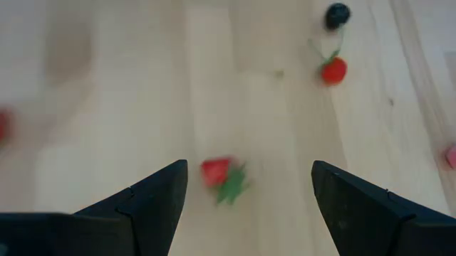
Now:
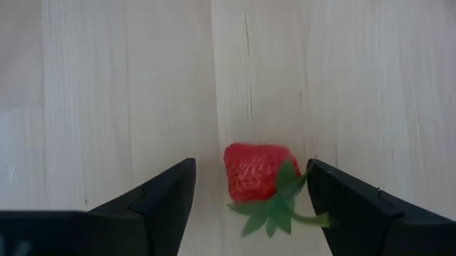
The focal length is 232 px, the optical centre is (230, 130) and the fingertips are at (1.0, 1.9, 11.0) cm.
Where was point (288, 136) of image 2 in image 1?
[240, 152]
